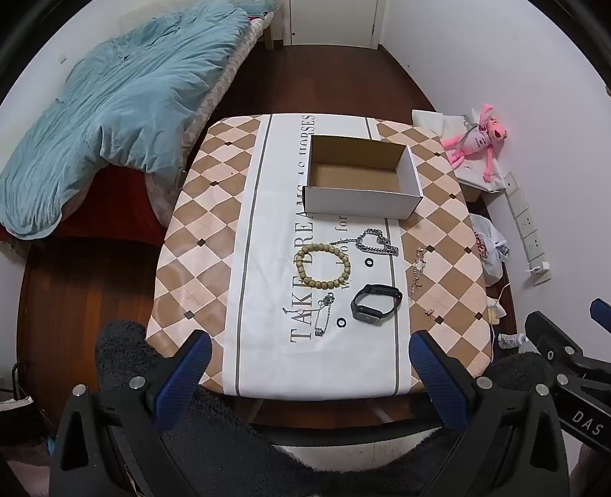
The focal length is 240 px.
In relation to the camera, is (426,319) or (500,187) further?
(500,187)

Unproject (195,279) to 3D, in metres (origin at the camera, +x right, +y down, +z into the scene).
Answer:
(-0.172, 0.046, 0.346)

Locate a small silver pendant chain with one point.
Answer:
[321,315]

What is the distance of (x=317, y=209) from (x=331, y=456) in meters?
0.387

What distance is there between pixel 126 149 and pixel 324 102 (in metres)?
1.200

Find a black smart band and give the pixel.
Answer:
(376, 305)

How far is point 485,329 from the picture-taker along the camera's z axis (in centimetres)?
30.5

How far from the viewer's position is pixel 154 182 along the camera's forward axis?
1.499 feet

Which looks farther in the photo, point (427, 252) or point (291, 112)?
point (291, 112)

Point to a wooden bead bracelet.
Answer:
[323, 266]

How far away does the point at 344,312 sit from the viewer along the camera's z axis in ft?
1.074

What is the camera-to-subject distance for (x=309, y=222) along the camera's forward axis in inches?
15.22

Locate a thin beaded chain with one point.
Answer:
(419, 273)

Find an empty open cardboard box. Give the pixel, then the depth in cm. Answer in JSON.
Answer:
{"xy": [362, 177], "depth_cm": 42.4}

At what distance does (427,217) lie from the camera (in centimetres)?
39.3

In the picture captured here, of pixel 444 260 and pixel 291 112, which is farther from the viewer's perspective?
pixel 291 112

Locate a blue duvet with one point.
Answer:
(111, 105)

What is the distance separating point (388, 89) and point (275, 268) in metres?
1.657

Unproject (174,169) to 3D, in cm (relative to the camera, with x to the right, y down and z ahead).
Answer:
(-28.1, -17.4, 44.4)

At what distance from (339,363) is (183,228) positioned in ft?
1.094

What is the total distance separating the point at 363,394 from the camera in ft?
0.923

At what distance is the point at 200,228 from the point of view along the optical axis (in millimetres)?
382

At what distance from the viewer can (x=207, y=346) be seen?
0.102 meters
